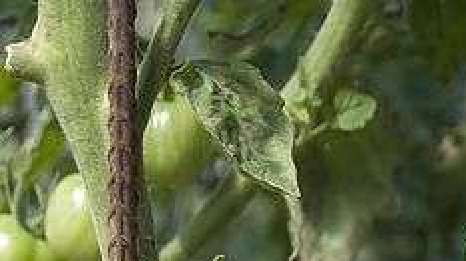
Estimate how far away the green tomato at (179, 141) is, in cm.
131.8
